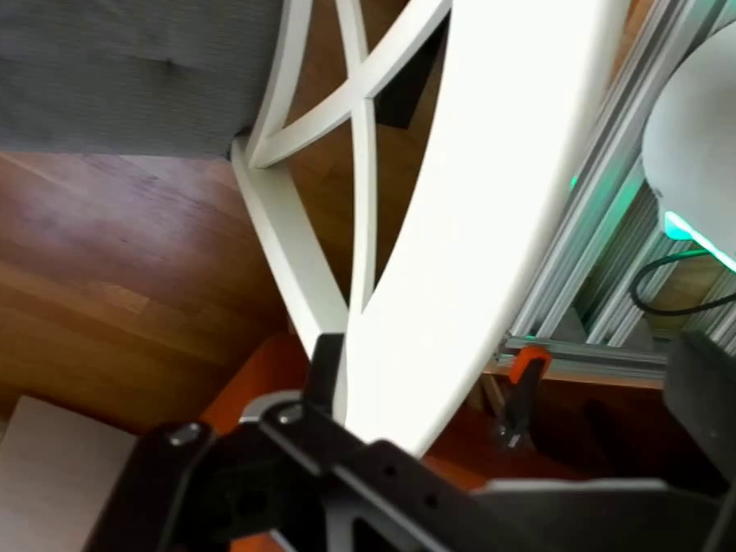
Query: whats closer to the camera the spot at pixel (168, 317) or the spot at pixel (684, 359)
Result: spot at pixel (684, 359)
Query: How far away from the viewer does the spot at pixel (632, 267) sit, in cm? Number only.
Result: 47.2
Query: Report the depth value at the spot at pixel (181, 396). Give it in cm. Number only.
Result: 161.2
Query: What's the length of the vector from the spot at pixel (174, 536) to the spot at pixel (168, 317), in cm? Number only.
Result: 143.5
